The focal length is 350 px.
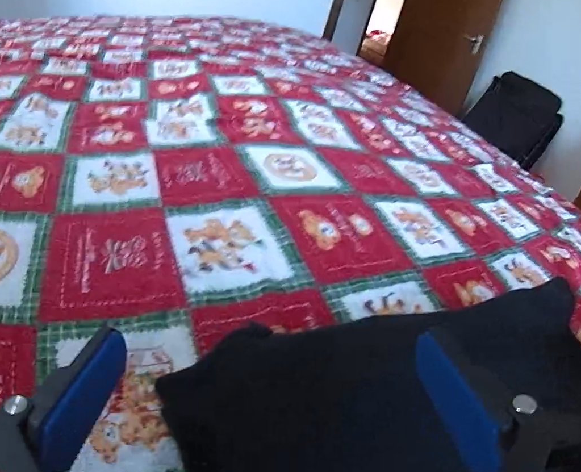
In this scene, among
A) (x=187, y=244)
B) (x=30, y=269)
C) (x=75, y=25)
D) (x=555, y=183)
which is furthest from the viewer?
(x=555, y=183)

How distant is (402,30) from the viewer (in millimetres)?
2566

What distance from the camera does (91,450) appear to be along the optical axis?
4.46 inches

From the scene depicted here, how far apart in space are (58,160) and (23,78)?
28.1 cm

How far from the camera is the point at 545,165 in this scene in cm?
175.7

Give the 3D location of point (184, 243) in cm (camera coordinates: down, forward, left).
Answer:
(0.6, 23.0, 7.2)

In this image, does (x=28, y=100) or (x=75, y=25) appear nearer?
(x=28, y=100)

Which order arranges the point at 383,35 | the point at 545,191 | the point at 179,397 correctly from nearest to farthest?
the point at 179,397, the point at 545,191, the point at 383,35

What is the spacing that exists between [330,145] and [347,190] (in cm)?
11.4

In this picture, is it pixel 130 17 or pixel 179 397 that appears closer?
pixel 179 397

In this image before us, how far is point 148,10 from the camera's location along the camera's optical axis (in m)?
1.736

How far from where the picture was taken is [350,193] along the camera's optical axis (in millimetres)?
335

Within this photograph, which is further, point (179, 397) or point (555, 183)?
point (555, 183)

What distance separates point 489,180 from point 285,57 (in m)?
0.599

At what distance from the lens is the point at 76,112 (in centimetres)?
34.2

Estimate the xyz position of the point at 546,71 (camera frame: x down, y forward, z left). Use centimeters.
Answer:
(-106.5, 163.7, -171.5)

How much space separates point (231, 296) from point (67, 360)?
0.339 ft

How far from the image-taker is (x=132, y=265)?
0.662 ft

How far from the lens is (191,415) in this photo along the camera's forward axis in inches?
4.92

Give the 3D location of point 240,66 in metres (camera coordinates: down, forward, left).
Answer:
(-0.328, 0.611, 0.093)

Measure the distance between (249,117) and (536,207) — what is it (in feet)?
1.533

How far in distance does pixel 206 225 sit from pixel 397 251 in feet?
0.510

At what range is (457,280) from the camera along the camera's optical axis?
0.274 metres
